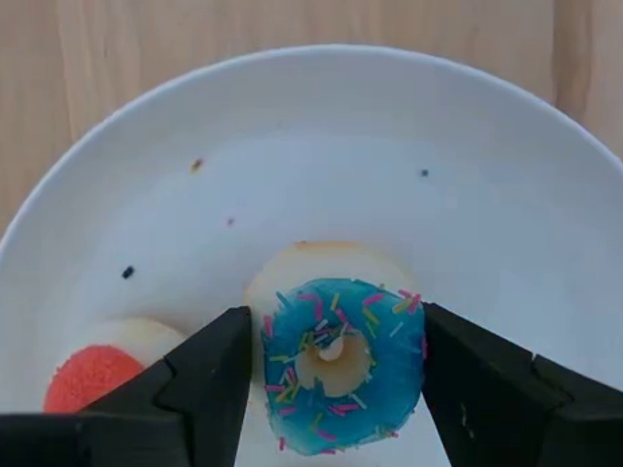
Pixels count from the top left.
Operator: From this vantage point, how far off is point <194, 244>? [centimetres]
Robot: 12.5 cm
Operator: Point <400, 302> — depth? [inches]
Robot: 3.7 in
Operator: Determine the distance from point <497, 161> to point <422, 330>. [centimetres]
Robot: 5.0 cm
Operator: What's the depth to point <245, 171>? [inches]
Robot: 4.8 in
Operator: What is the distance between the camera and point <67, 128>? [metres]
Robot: 0.126 m
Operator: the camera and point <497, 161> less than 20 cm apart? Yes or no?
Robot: Yes
